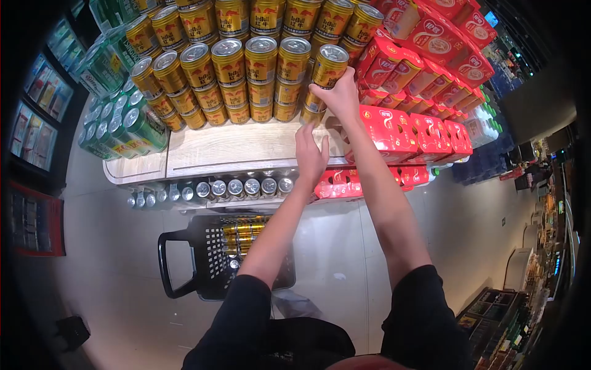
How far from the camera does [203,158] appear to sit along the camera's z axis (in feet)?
1.576

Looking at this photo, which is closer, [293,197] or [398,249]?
[398,249]

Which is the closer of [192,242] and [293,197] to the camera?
[293,197]

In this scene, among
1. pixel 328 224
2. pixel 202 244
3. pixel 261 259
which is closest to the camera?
pixel 261 259

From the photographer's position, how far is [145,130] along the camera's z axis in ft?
1.154

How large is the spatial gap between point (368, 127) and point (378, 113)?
0.068 m

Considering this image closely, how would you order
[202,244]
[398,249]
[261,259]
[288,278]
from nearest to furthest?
1. [398,249]
2. [261,259]
3. [202,244]
4. [288,278]

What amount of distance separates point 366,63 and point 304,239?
4.077 feet

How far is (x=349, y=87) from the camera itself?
0.336 m

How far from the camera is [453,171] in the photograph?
1.724 m

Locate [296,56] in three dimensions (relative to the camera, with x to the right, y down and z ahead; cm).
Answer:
(0.0, -24.5, 29.8)

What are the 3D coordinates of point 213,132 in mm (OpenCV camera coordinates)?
(-242, -160, 501)

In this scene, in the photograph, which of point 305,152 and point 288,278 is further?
point 288,278

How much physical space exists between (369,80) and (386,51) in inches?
3.92

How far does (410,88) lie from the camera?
418mm

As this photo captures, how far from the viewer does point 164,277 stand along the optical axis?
44.4 cm

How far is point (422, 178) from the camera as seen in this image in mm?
788

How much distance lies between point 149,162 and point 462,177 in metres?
2.885

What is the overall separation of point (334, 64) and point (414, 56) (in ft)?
0.733

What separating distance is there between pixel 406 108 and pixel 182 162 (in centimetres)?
70.4

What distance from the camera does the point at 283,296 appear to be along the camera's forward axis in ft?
3.169

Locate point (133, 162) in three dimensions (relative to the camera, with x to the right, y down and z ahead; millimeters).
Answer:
(-525, -78, 440)

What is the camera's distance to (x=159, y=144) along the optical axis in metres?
0.429
